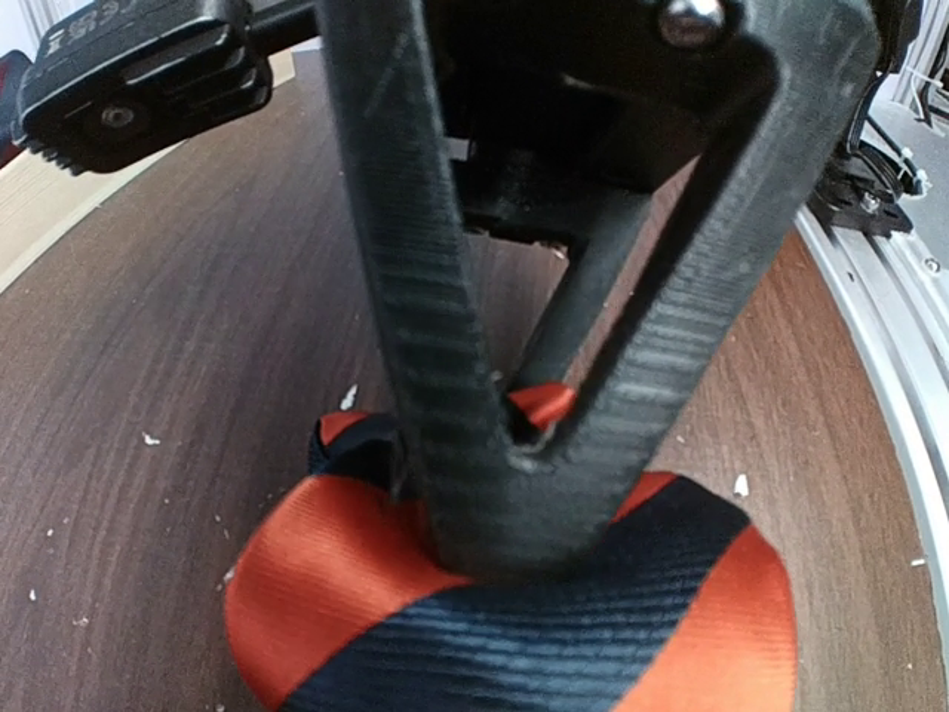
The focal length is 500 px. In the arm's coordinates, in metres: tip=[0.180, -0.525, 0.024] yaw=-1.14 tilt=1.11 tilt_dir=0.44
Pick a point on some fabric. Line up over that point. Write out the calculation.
Fabric: pixel (673, 619)
Spot straight below the gripper: (492, 630)
Error right in the picture ≈ 0.019 m
Error up in the picture ≈ -0.010 m, ignoring height (the point only appears above the landing spot because of the viewpoint)
Picture right, in the arm's axes = (cos(yaw), sin(yaw)) = (cos(-1.14), sin(-1.14)) = (0.418, -0.909)
Picture up, in the arm's axes = (-sin(yaw), cos(yaw)) = (0.909, 0.418)
Move = error right * picture right + error up * picture up = 0.019 * (0.418, -0.909) + (-0.010) * (0.909, 0.418) = (-0.001, -0.021) m
Target = tip + move = (0.180, -0.525) + (-0.001, -0.021) = (0.179, -0.546) m
Length of the move = sqrt((-0.001)^2 + (-0.021)^2) = 0.021 m
Already lined up (within 0.02 m)? 0.021 >= 0.02, so no
